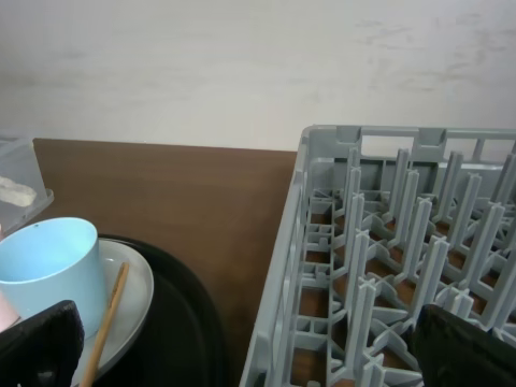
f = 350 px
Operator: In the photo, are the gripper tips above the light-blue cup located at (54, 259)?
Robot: no
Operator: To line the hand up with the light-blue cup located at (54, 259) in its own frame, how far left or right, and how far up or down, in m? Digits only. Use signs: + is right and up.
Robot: (-0.16, -0.10)
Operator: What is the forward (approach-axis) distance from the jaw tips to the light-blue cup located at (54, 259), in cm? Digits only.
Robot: 16
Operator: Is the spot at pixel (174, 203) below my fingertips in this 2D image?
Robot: no
